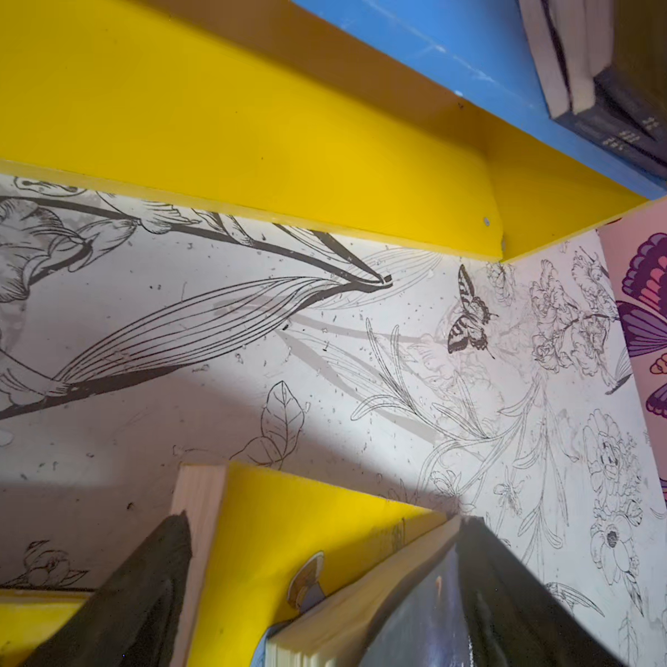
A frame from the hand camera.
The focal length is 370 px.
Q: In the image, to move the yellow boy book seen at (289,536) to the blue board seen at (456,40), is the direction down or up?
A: up
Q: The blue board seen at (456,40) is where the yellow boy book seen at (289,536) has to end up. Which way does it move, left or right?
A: right
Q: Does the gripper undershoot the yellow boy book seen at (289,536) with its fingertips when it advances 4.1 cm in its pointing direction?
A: no
